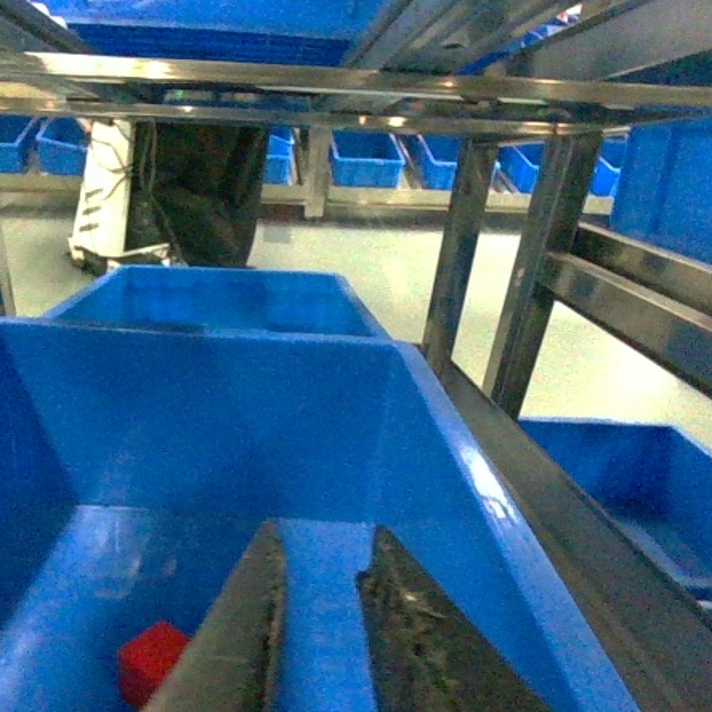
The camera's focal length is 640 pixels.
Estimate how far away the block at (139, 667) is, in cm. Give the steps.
Actual size ≈ 4.8 cm
Endpoints: (121, 692), (171, 626)
Apparent size = √((171 − 121)² + (692 − 626)²) = 83 px
Distance from the camera = focal length × actual size / apparent size = 640 × 4.8 / 83 = 37.0 cm
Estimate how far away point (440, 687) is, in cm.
6.8
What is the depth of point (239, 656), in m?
0.070
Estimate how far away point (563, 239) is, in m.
0.837
